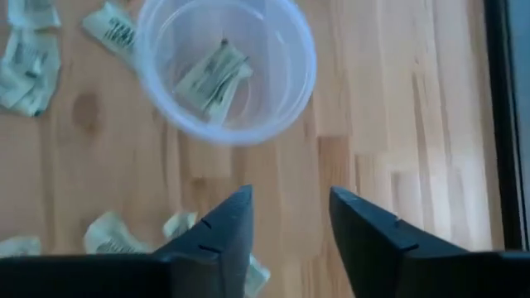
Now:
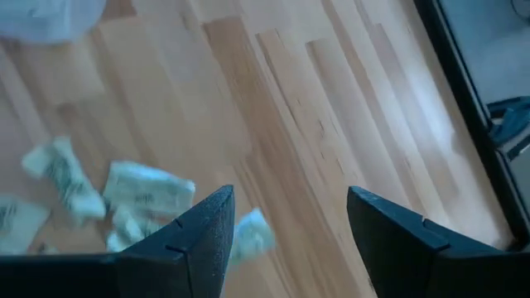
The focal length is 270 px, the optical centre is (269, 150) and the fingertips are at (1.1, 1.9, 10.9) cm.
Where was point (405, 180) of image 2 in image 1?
out of view
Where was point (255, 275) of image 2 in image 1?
out of view
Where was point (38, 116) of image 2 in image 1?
[179, 186]
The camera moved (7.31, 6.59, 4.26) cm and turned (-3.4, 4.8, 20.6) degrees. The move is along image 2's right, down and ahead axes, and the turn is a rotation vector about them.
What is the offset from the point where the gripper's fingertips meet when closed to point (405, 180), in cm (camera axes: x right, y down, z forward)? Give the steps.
Match in image 1: out of view, so can't triangulate
Depth ≈ 29.6 cm
Right of the camera = (x − centre x) × depth ÷ focal length = (405 − 269) × 29.6 ÷ 270 = 14.9 cm
Down from the camera = (y − centre y) × depth ÷ focal length = (180 − 150) × 29.6 ÷ 270 = 3.3 cm
Offset = (right, down, depth) − fingertips = (14.9, 3.3, 29.6) − (1.1, 1.9, 10.9) = (13.8, 1.4, 18.7) cm
Would the fingertips close on that exact spot? no
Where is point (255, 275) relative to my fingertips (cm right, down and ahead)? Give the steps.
Match in image 1: out of view, so can't triangulate
Depth ≈ 22.0 cm
Right of the camera = (x − centre x) × depth ÷ focal length = (255 − 269) × 22.0 ÷ 270 = -1.1 cm
Down from the camera = (y − centre y) × depth ÷ focal length = (275 − 150) × 22.0 ÷ 270 = 10.2 cm
Offset = (right, down, depth) − fingertips = (-1.1, 10.2, 22.0) − (1.1, 1.9, 10.9) = (-2.2, 8.3, 11.1) cm
Would the fingertips close on that exact spot? no
